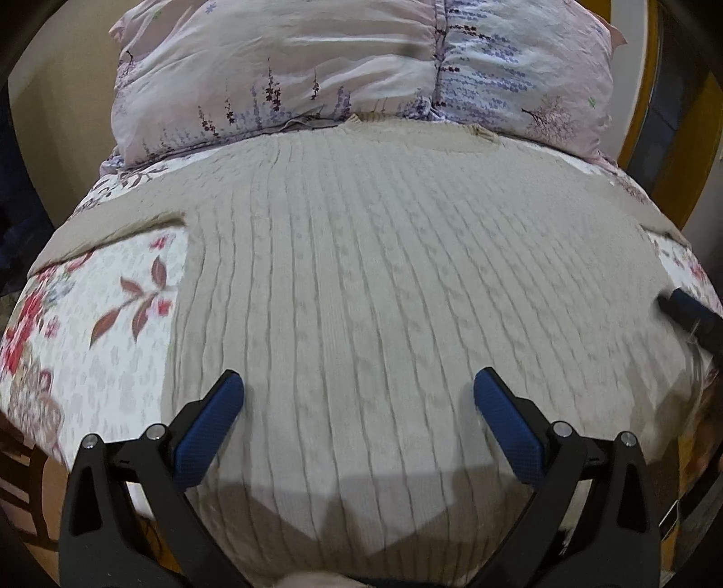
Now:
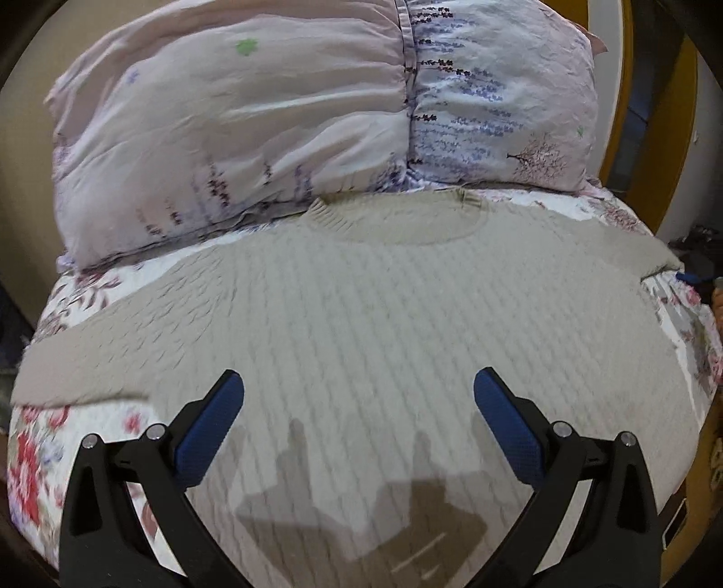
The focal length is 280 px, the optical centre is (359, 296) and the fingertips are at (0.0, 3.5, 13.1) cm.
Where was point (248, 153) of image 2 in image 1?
[301, 71]
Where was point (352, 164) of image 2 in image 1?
[385, 91]
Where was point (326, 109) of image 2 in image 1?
[367, 48]
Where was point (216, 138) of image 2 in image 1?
[278, 56]
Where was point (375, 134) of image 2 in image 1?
[406, 72]
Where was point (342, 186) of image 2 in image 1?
[375, 107]
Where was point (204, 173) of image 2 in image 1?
[263, 81]
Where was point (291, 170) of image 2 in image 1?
[335, 88]
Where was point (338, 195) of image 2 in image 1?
[371, 114]
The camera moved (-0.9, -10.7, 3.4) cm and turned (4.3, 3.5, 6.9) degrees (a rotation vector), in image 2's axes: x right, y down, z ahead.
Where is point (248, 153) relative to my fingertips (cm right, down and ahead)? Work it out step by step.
In image 1: (301, 71)
Lens distortion: too large to triangulate
Depth ≈ 24.5 cm
Right of the camera ≈ -11.4 cm
Down from the camera ≈ -14.8 cm
From the fingertips = (right, down, depth) - fingertips = (-11.4, -14.8, 24.5) - (0.0, 3.5, 13.1) = (-11.4, -18.3, 11.4) cm
Would the fingertips close on that exact spot? no
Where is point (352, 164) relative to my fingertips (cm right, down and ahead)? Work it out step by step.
In image 1: (385, 91)
Lens distortion: too large to triangulate
Depth ≈ 28.8 cm
Right of the camera ≈ -0.8 cm
Down from the camera ≈ -14.7 cm
From the fingertips = (right, down, depth) - fingertips = (-0.8, -14.7, 28.8) - (0.0, 3.5, 13.1) = (-0.8, -18.2, 15.7) cm
Would the fingertips close on that exact spot? no
